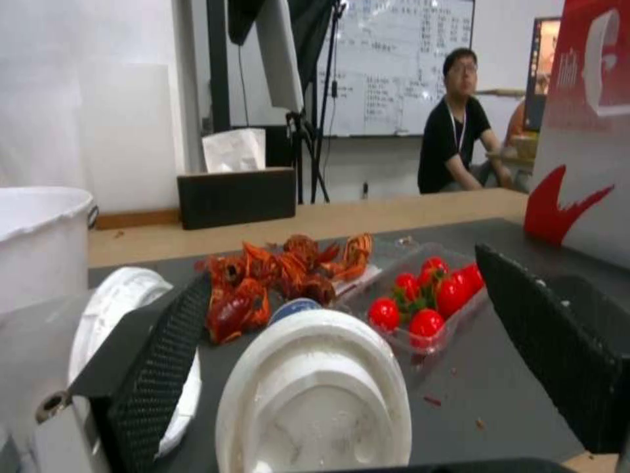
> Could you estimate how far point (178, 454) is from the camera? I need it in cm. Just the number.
20.3
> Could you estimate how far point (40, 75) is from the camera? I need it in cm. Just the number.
57.7
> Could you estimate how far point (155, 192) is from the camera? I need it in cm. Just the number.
64.8
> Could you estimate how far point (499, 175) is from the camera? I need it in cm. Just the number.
168.1
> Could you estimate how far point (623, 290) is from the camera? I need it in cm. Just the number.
37.7
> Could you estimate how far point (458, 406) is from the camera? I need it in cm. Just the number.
23.3
